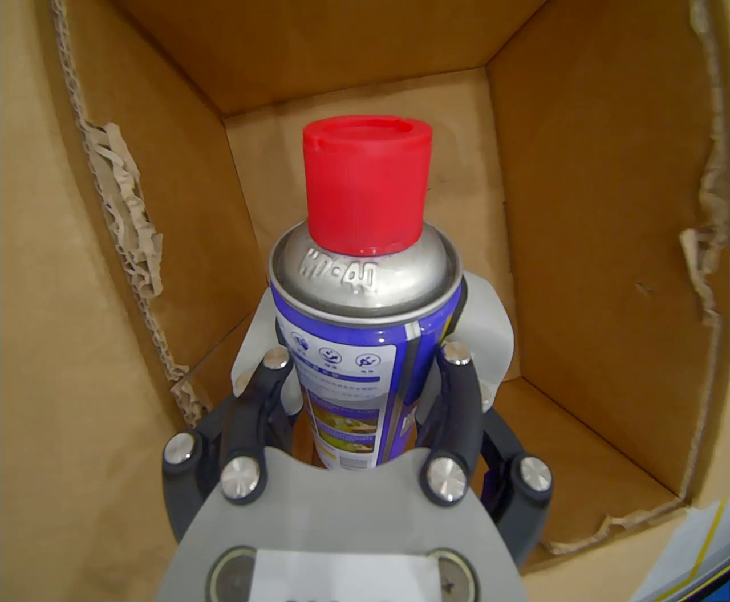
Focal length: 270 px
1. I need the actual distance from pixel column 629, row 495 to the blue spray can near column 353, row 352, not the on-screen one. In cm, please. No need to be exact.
20
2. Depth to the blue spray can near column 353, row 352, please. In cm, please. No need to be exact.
8
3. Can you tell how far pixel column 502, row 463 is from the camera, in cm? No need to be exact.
7
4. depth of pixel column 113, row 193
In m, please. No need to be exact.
0.08
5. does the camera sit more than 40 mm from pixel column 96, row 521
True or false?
True
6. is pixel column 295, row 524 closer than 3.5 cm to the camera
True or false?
False
